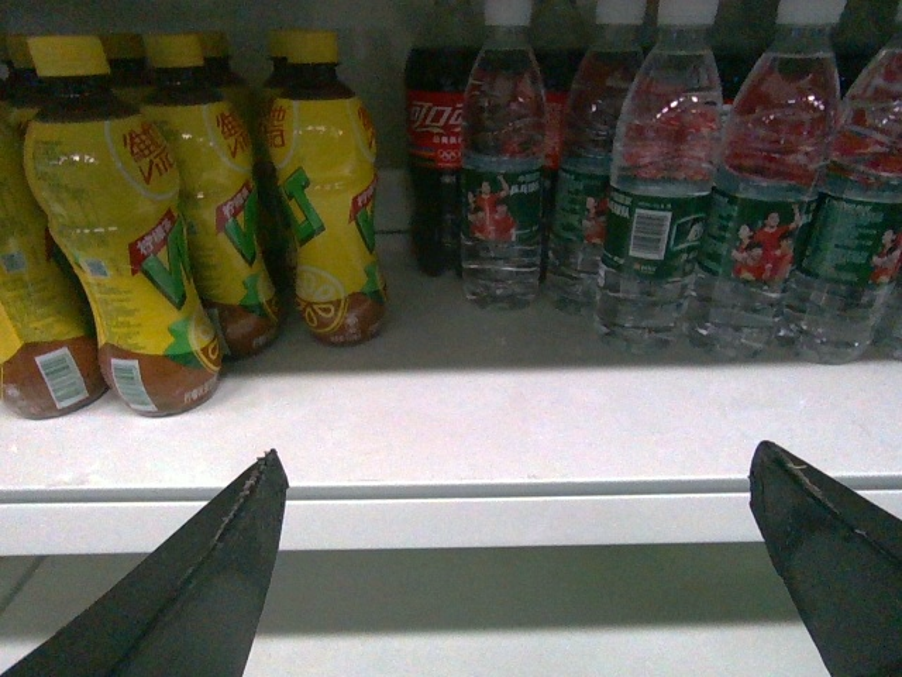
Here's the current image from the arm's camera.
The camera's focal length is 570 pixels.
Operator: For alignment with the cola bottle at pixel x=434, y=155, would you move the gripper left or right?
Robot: Left
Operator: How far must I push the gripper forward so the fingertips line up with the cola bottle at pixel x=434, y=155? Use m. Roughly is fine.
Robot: 0.41 metres
